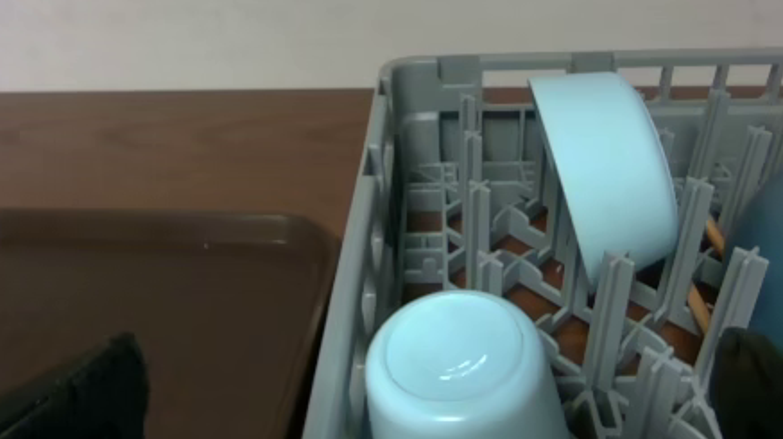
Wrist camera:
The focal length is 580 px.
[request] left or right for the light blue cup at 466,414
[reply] right
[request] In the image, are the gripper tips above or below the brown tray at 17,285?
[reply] below
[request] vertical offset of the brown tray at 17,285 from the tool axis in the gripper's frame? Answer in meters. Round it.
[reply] 0.15 down
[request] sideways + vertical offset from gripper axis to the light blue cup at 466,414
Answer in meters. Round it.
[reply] 0.01 to the right, then 0.06 down
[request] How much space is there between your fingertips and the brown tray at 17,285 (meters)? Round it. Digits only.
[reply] 0.37
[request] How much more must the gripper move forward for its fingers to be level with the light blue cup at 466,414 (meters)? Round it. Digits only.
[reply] 0.04
